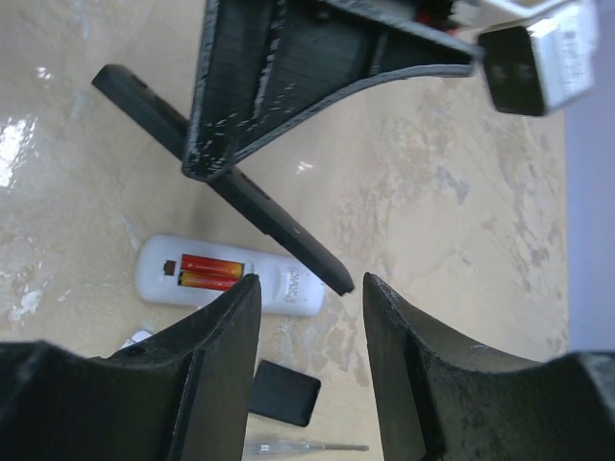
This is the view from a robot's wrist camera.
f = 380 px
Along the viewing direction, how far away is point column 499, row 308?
45.8 cm.

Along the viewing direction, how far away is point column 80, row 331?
23.4 cm.

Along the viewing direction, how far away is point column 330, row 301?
33.3 cm.

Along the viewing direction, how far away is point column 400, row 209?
39.1 cm.

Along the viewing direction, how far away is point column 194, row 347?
7.7 cm.

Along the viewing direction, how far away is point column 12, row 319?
21.8 cm.

